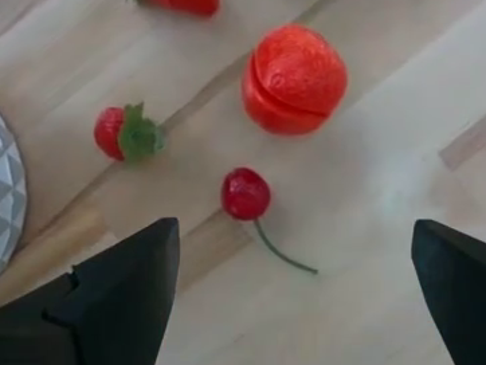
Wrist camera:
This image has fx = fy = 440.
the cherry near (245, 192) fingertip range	8cm
